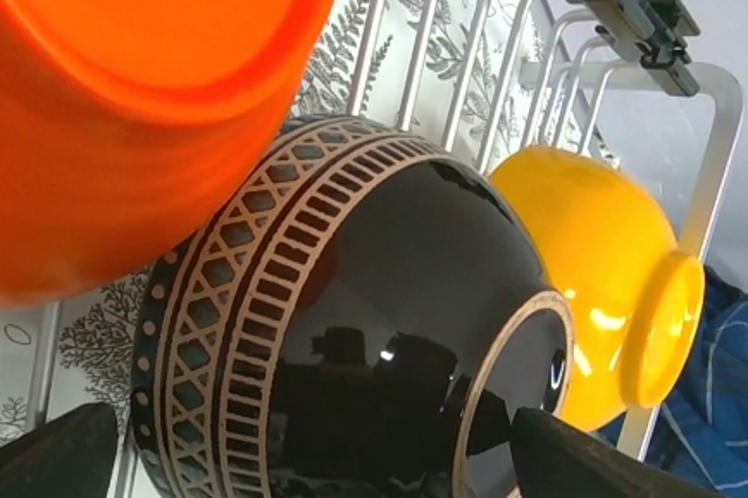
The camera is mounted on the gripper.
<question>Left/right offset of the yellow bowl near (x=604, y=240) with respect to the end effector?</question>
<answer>Right 8.8 cm</answer>
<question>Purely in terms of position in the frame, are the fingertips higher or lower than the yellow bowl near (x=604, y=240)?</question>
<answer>Lower</answer>
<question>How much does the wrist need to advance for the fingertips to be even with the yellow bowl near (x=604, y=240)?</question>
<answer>Approximately 7.3 cm</answer>
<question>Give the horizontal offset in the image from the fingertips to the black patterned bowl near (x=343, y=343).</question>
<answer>Right 0.6 cm</answer>
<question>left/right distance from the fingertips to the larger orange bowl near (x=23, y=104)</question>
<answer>Left 2.7 cm</answer>
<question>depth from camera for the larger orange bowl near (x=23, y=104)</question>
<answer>Approximately 6.5 cm</answer>
